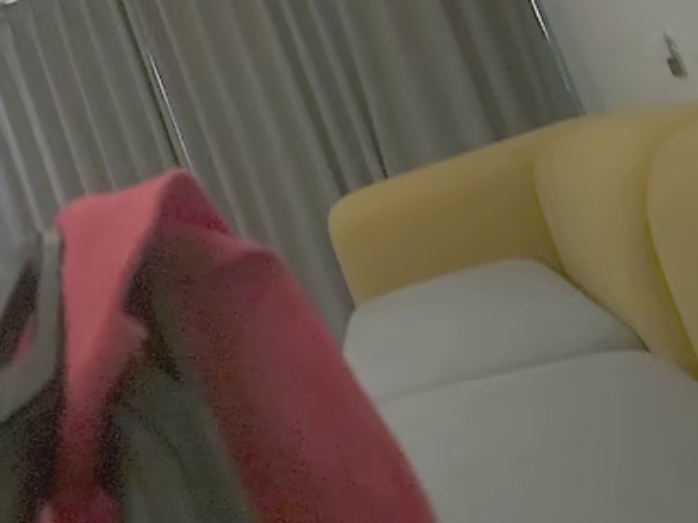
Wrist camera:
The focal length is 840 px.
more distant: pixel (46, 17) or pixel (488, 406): pixel (46, 17)
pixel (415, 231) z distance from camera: 2.8 m
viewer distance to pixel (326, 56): 3.6 m
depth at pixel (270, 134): 3.6 m
